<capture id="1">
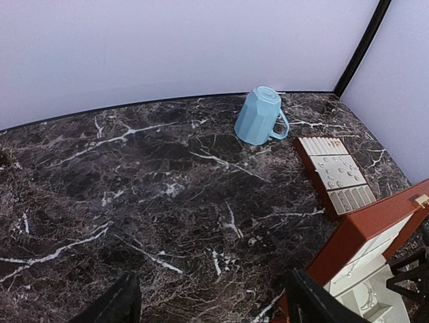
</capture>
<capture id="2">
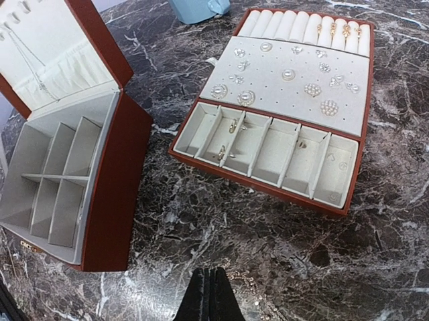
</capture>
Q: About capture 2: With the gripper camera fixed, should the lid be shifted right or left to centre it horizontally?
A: right
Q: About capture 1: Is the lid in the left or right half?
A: right
